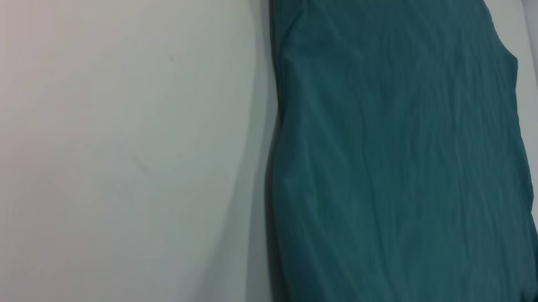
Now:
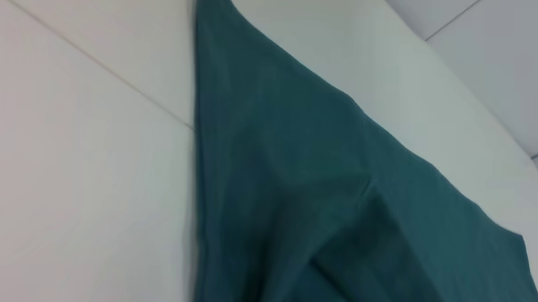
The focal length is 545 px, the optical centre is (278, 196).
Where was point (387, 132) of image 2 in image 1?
out of view
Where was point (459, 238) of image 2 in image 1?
[459, 39]
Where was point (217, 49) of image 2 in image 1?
out of view
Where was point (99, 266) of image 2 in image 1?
out of view
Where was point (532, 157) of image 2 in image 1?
out of view
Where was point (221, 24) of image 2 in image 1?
out of view
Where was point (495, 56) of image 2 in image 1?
out of view
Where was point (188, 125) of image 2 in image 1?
out of view
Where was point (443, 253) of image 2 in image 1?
[446, 46]
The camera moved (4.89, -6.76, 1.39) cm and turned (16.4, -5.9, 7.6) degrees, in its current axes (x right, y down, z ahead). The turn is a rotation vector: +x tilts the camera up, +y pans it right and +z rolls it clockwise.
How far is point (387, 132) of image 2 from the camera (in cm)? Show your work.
Same point in image 1: out of view, so can't triangulate
Estimated depth ≈ 55.1 cm
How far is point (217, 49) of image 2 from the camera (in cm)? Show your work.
Same point in image 1: out of view, so can't triangulate
Estimated depth ≈ 38.5 cm
